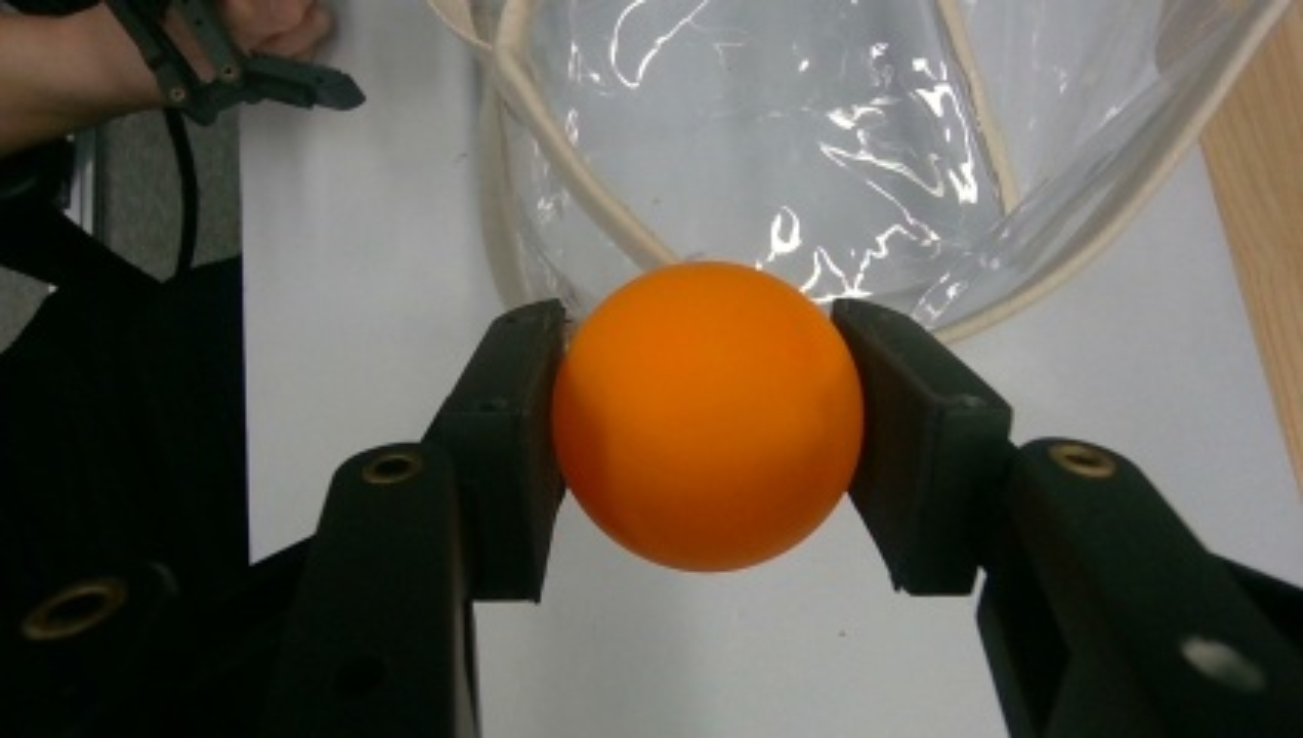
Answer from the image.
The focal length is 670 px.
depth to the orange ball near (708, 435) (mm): 85
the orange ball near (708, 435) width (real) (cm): 4.3
